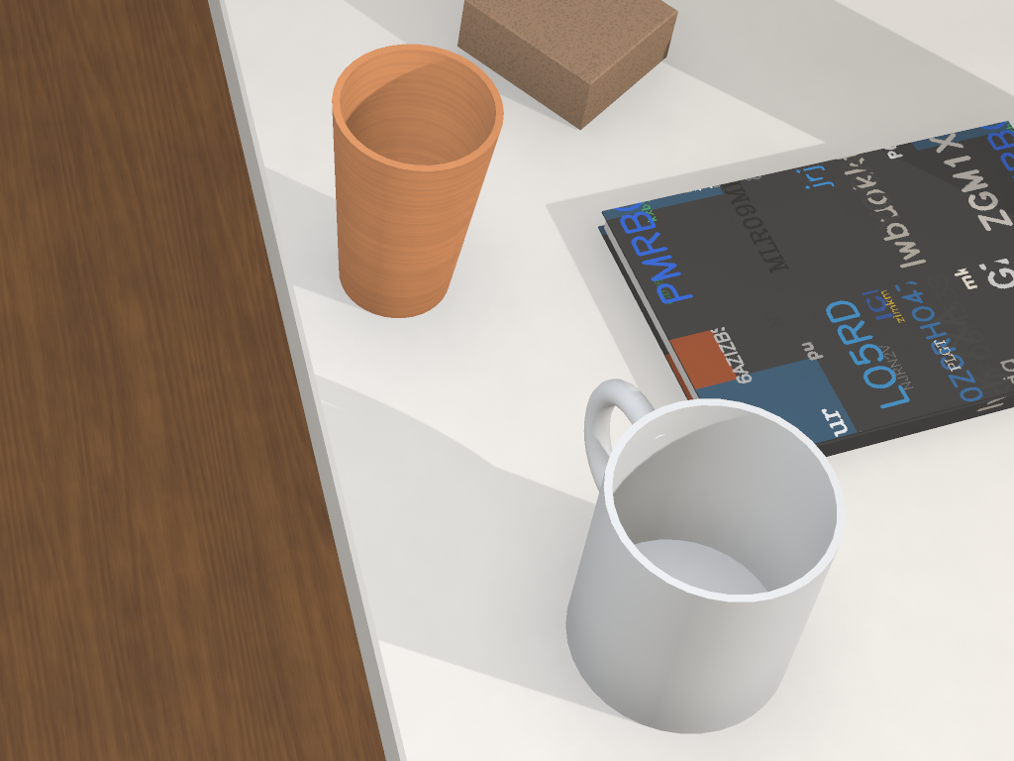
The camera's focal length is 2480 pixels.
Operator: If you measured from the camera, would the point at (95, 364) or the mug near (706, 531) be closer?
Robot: mug near (706, 531)
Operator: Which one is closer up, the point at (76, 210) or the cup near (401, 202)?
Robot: cup near (401, 202)
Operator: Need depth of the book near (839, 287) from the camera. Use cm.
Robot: 104.1
